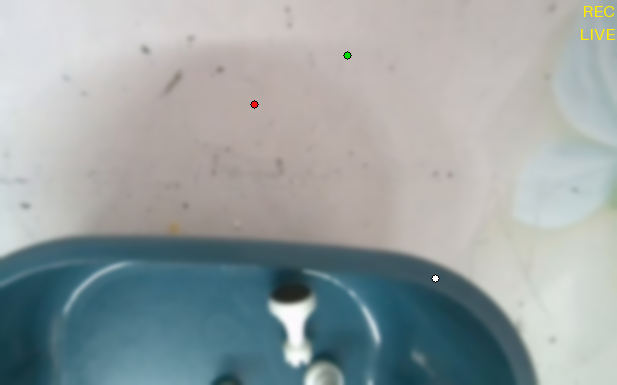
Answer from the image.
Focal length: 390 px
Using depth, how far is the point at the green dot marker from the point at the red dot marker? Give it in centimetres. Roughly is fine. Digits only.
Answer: 4
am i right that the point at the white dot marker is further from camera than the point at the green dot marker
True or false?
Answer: false
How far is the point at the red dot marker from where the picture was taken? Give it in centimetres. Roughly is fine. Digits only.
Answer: 15
